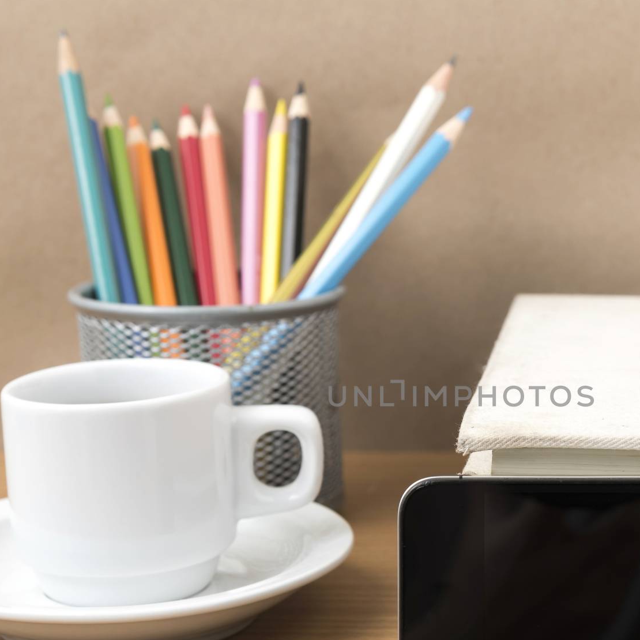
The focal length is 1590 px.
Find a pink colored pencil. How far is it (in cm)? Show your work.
Pixel: (252, 192)
Edges: (249, 303), (256, 79)
Size in the image = √((256 - 249)² + (303 - 79)²) = 224 px
Actual size ≈ 7.6 cm
Depth = focal length × actual size / size in the image = 1590 × 7.6 / 224 = 53.9 cm
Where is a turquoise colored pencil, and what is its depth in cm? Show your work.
Pixel: (86, 174)
Edges: (62, 32), (108, 301)
Size in the image = √((108 - 62)² + (301 - 32)²) = 273 px
Actual size ≈ 8.9 cm
Depth = focal length × actual size / size in the image = 1590 × 8.9 / 273 = 51.8 cm
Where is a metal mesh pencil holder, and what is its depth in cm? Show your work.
Pixel: (245, 354)
Edges: (71, 289), (339, 418)
Size in the image = √((339 - 71)² + (418 - 289)²) = 297 px
Actual size ≈ 9.3 cm
Depth = focal length × actual size / size in the image = 1590 × 9.3 / 297 = 49.8 cm
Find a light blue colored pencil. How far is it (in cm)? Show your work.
Pixel: (350, 252)
Edges: (234, 393), (469, 108)
Size in the image = √((469 - 234)² + (393 - 108)²) = 369 px
Actual size ≈ 11.7 cm
Depth = focal length × actual size / size in the image = 1590 × 11.7 / 369 = 50.4 cm
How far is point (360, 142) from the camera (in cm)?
56.1
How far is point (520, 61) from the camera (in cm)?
55.0
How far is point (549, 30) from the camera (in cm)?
54.7
